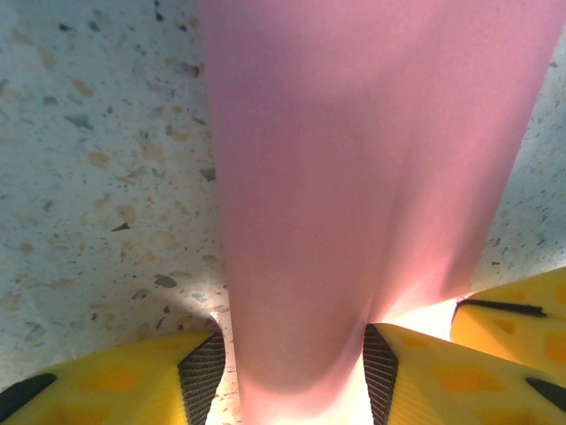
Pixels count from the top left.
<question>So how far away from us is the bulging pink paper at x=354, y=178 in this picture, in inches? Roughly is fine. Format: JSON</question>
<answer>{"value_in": 3}</answer>
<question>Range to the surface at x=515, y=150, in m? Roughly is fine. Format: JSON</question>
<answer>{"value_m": 0.09}</answer>
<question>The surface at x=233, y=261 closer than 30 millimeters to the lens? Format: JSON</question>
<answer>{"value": false}</answer>
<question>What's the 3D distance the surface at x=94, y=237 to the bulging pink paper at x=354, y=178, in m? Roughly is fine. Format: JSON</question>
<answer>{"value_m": 0.05}</answer>
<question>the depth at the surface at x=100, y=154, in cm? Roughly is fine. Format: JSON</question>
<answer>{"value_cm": 6}</answer>
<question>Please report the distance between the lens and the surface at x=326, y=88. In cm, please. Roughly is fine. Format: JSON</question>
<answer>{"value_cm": 6}</answer>
